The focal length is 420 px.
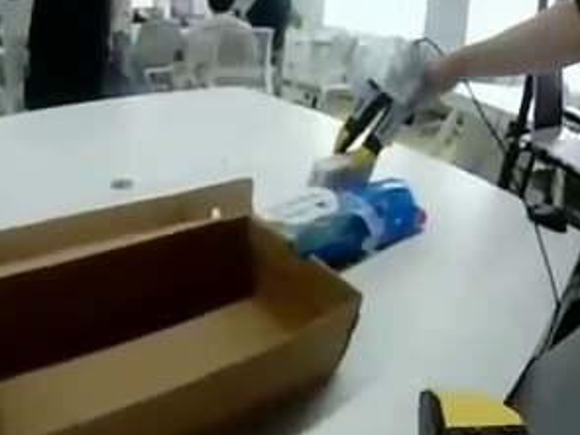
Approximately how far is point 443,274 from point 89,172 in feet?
1.92

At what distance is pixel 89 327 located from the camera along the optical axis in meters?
0.33

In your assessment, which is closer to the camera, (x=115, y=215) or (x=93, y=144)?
(x=115, y=215)

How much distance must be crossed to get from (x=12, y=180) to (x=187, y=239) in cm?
43.7

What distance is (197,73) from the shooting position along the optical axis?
2900 millimetres

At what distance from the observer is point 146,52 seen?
282.8 centimetres

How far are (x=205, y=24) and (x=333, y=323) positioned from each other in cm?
295.0

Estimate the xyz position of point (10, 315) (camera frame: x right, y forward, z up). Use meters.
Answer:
(-0.219, 0.272, -0.081)

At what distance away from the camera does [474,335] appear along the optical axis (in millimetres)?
432

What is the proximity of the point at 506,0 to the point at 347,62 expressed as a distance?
238.3cm

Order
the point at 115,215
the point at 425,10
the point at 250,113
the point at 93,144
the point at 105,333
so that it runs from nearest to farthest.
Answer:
the point at 105,333
the point at 115,215
the point at 93,144
the point at 250,113
the point at 425,10

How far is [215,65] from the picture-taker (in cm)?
286.5

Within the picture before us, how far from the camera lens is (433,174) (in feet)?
2.87

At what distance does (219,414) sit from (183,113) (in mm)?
906

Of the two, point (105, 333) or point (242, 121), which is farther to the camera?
point (242, 121)

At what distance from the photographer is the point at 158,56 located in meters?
2.89

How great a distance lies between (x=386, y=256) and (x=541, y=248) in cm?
33.9

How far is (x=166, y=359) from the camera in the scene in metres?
0.34

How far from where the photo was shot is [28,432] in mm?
238

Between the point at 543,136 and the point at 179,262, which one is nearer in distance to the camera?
the point at 179,262

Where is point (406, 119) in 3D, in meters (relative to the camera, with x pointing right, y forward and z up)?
(0.168, 0.565, 0.136)

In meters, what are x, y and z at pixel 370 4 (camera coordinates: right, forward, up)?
(1.233, 5.107, 2.833)

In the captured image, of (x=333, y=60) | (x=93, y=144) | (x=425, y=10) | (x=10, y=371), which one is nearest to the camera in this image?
(x=10, y=371)
